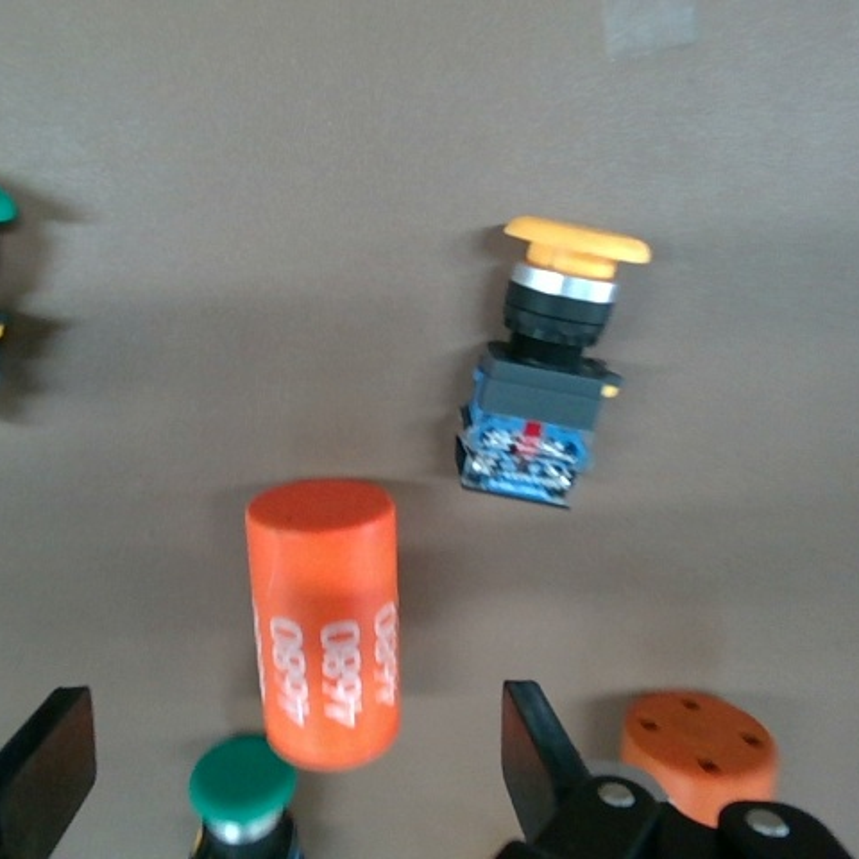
If the photo is revealed on screen with an upward wipe, which of the green button at pixel (238, 786) or the orange cylinder at pixel (323, 535) shows up first?
the green button
Moving sideways, through which edge could the green button at pixel (238, 786) leave the frame only after the longer trip: left or right?
right
Where should a robot be, left or right of the green button at pixel (238, 786), to pull it away from the side edge of the picture it's nearest?
right
